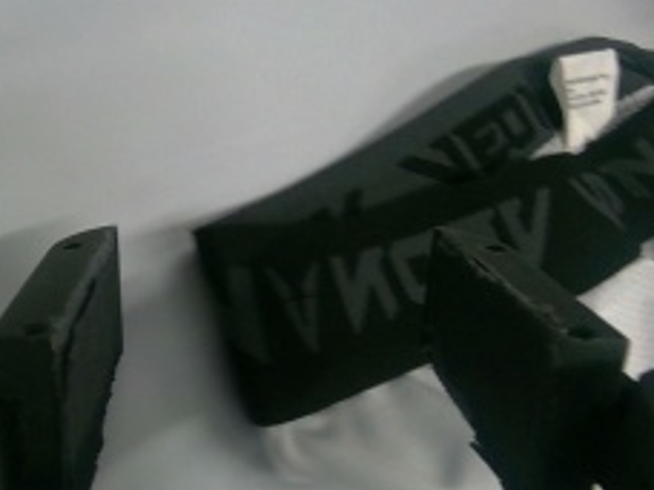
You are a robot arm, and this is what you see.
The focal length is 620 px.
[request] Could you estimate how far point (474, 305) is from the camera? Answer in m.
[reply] 0.092 m
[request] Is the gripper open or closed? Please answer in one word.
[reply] Open
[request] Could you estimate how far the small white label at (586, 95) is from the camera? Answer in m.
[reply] 0.211 m
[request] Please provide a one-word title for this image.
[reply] Garment
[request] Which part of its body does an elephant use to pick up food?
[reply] Its trunk
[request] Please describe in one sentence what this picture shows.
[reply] Two dark gripper fingers are positioned around a light-coloured garment with a wide black lettered band, which lies on a pale surface.
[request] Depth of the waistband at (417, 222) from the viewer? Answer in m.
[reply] 0.145 m
